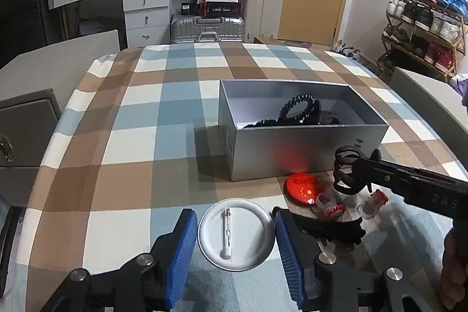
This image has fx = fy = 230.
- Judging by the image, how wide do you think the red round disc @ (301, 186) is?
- It's about 1.4 in across.
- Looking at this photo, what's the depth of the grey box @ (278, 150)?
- 8.3 in from the camera.
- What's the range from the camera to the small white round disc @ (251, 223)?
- Roughly 4.8 in.
